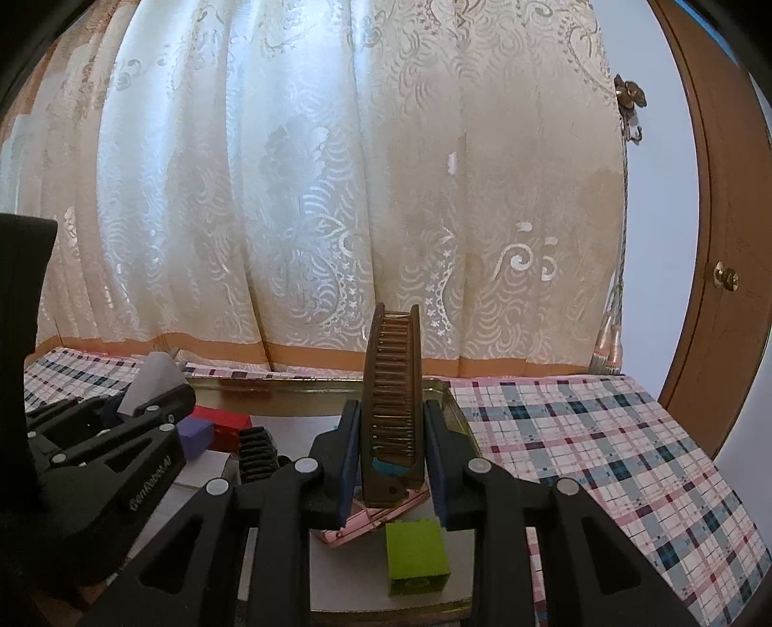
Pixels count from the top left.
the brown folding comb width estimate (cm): 2.4
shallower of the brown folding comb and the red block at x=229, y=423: brown folding comb
